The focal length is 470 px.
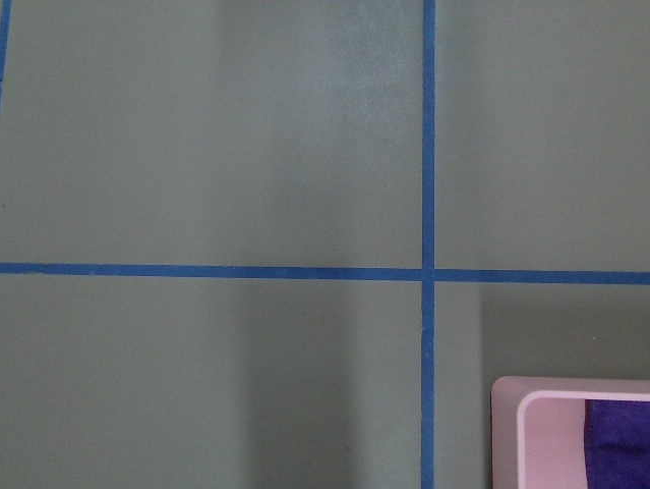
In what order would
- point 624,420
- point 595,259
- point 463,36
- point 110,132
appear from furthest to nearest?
point 110,132, point 463,36, point 595,259, point 624,420

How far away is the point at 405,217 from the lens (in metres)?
0.39

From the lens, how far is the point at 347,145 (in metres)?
0.40

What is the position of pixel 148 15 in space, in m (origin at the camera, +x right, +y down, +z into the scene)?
(-0.164, -0.212, 0.435)

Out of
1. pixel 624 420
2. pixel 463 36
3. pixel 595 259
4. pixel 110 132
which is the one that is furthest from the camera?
pixel 110 132

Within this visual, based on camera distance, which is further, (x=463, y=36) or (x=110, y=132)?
(x=110, y=132)

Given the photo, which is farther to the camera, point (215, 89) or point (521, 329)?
point (215, 89)

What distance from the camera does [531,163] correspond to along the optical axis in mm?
383

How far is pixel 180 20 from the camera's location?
0.43m

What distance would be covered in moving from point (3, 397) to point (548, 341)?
46.4 centimetres

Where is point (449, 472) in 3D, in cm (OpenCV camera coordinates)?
(9.7, 17.7, 36.6)

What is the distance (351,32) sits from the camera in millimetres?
412

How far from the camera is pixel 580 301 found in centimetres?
36.8

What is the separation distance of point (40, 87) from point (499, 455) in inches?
19.70

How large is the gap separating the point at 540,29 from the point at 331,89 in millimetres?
182

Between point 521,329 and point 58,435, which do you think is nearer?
point 521,329

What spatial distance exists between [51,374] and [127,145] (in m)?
0.21

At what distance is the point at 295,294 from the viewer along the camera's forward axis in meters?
0.39

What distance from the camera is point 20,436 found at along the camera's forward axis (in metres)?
0.41

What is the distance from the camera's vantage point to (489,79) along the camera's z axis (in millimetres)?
394

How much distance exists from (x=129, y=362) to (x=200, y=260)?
0.11 metres

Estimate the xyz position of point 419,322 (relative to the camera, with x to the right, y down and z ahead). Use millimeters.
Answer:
(76, 63, 380)

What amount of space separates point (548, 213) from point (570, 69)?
0.12 m
